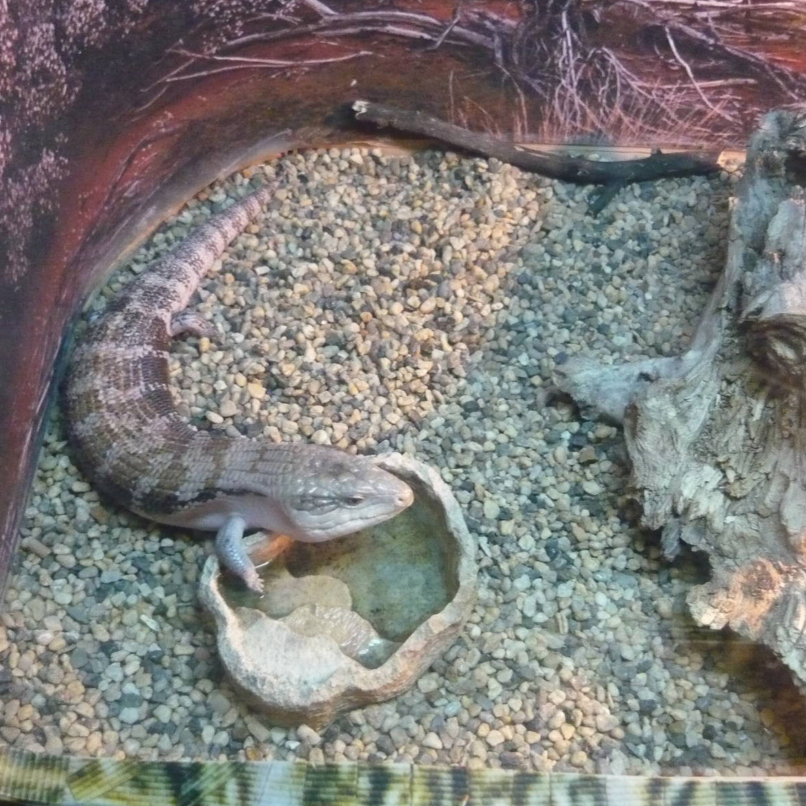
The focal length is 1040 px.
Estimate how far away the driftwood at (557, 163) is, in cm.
89.6
